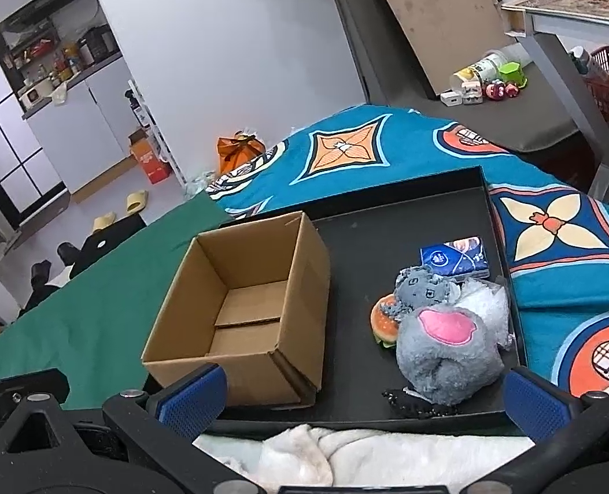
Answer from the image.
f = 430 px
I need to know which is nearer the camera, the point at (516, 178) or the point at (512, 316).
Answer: point at (512, 316)
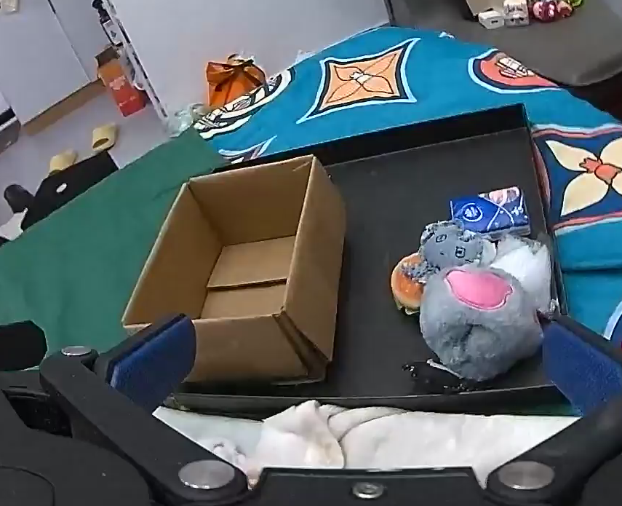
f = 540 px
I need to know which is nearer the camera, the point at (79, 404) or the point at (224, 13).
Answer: point at (79, 404)
